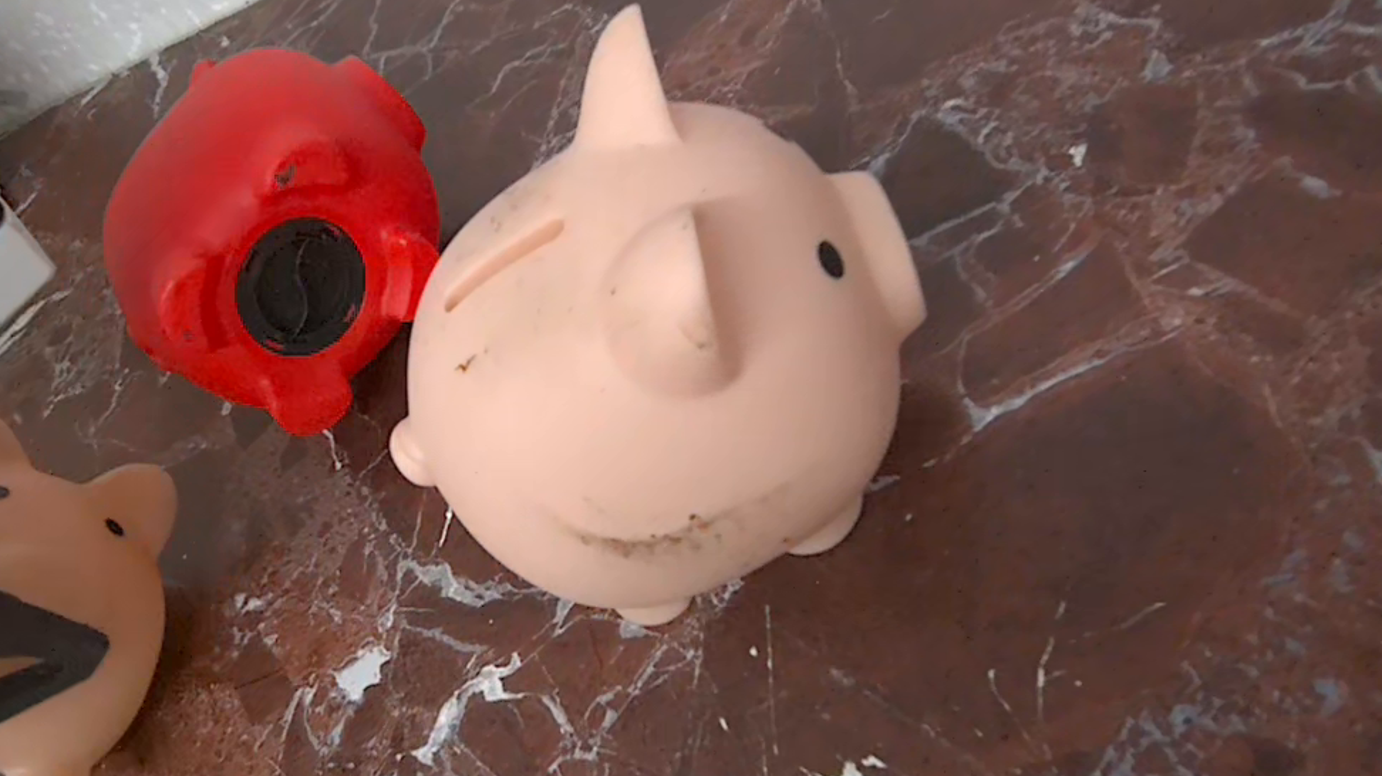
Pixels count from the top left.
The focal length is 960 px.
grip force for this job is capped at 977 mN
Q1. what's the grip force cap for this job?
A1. 977 mN

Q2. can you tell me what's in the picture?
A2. a pale peach piggy bank stands on a brown marbled surface next to a red one showing its underside, with part of another peach-coloured figure at the left edge.

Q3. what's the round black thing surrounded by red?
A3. the plug on the bottom of a piggy bank

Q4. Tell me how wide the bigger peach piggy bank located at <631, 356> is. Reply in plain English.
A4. Just about 10 cm.

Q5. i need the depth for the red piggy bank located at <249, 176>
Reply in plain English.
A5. I'd say 29 cm.

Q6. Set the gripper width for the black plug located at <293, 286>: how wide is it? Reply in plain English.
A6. Roughly 4 cm.

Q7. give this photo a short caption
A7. piggy banks sitting on a dark reddish-brown marbled surface.

